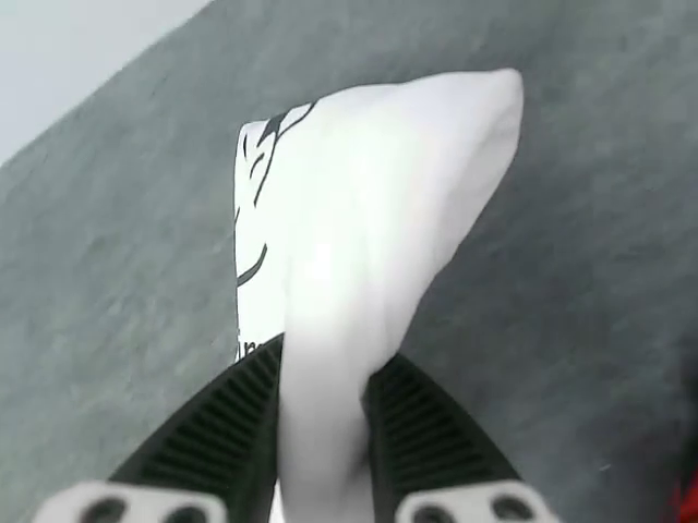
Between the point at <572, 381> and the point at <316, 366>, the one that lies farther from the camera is the point at <572, 381>.
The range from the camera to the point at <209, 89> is 281 millimeters.
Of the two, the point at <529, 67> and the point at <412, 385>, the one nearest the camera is the point at <412, 385>.
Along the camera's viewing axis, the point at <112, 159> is 291 millimeters out.
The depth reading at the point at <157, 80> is 292 millimeters.
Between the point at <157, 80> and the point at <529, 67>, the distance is 209 millimeters.
